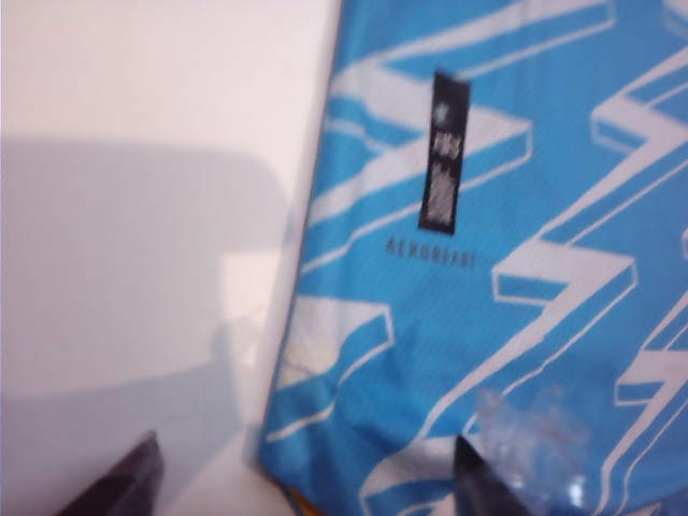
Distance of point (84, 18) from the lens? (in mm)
about 107 millimetres
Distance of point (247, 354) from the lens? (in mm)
about 128 millimetres
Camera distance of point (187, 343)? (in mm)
about 120 millimetres
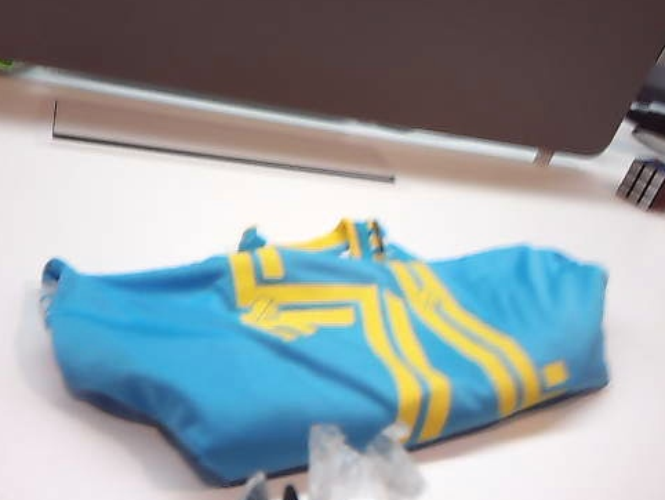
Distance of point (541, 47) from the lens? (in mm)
about 819 millimetres
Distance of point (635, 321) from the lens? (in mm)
about 608 millimetres
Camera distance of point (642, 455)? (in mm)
about 439 millimetres
